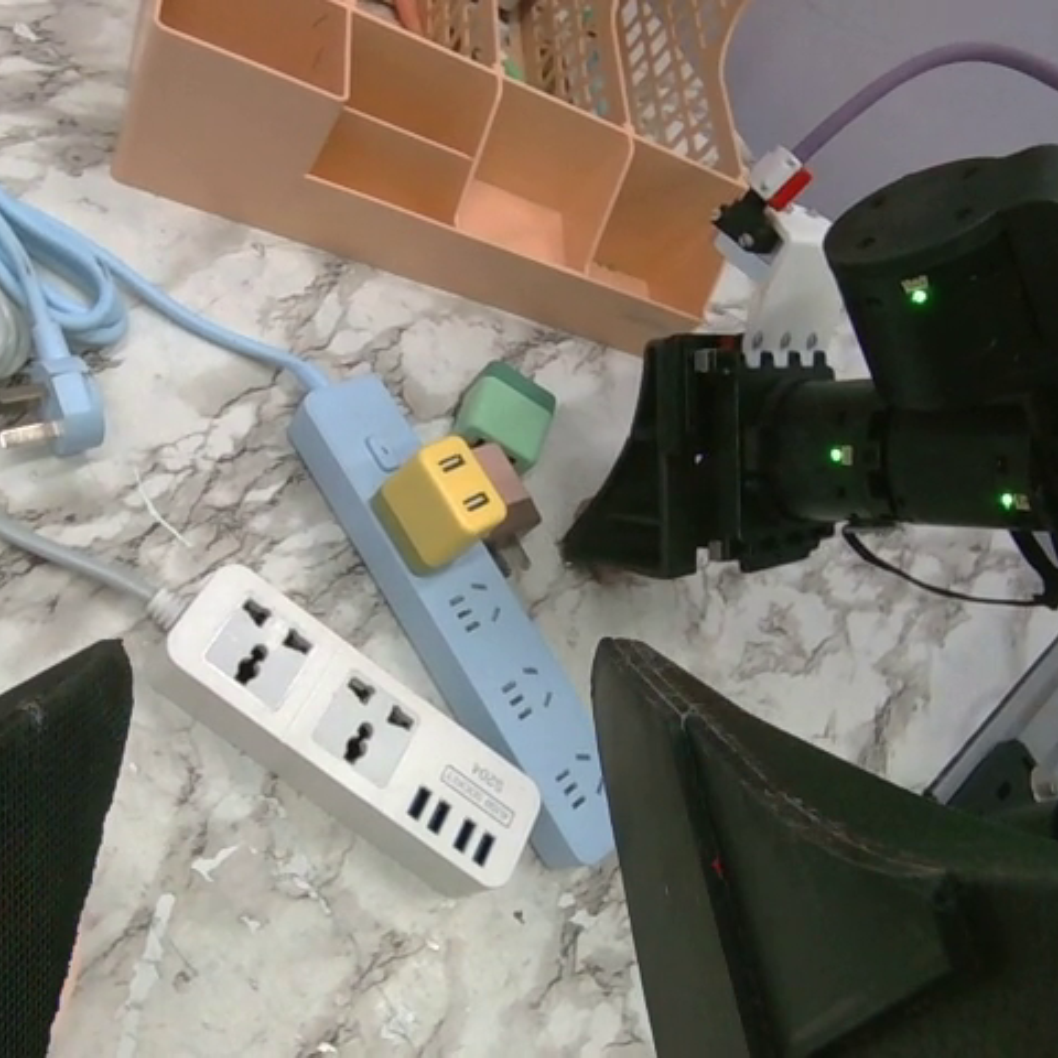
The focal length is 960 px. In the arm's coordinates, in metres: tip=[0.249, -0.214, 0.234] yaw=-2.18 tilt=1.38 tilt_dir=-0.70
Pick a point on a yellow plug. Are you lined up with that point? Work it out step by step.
Yellow plug: pixel (441, 508)
Where the gripper would land if lowered straight down: (96, 868)
Offset right in the image ≈ 0.099 m
Offset up in the image ≈ 0.129 m
Image right, in the arm's axes = (cos(yaw), sin(yaw)) = (cos(-2.18), sin(-2.18)) = (-0.572, -0.820)
Image up, in the arm's axes = (-sin(yaw), cos(yaw)) = (0.820, -0.572)
Move = offset right × image right + offset up × image up = 0.099 × (-0.572, -0.820) + 0.129 × (0.820, -0.572) = (0.049, -0.155) m
Goal = tip + move = (0.249, -0.214) + (0.049, -0.155) = (0.298, -0.369) m
Length of the move = √(0.049² + (-0.155)²) = 0.163 m
Lined up (within 0.02 m)? 0.163 ≥ 0.02, so no
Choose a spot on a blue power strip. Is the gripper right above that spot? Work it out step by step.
Blue power strip: pixel (492, 666)
Where the gripper would land if lowered straight down: (96, 868)
Offset right in the image ≈ 0.145 m
Offset up in the image ≈ 0.086 m
Image right, in the arm's axes = (cos(yaw), sin(yaw)) = (cos(-2.18), sin(-2.18)) = (-0.572, -0.820)
Image up, in the arm's axes = (-sin(yaw), cos(yaw)) = (0.820, -0.572)
Move = offset right × image right + offset up × image up = 0.145 × (-0.572, -0.820) + 0.086 × (0.820, -0.572) = (-0.012, -0.168) m
Goal = tip + move = (0.249, -0.214) + (-0.012, -0.168) = (0.237, -0.382) m
Length of the move = √((-0.012)² + (-0.168)²) = 0.168 m
Lined up (within 0.02 m)? 0.168 ≥ 0.02, so no
